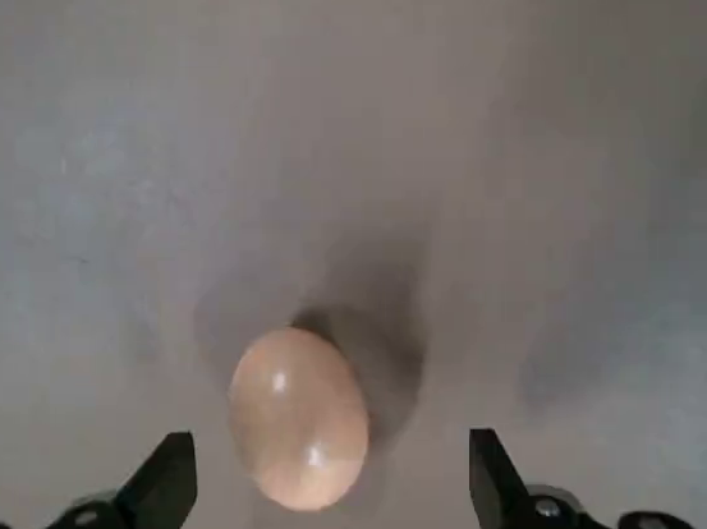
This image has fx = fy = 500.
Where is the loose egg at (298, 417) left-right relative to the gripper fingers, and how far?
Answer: 0.011 metres left
